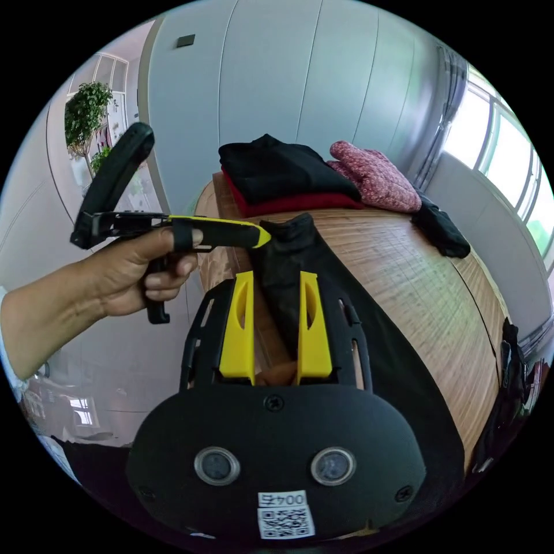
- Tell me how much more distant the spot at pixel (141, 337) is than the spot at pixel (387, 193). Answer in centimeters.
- about 31.7 centimetres
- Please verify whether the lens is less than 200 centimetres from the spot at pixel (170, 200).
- yes
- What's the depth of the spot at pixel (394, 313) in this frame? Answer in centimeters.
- about 29.9 centimetres
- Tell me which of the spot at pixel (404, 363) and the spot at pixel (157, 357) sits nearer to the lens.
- the spot at pixel (404, 363)
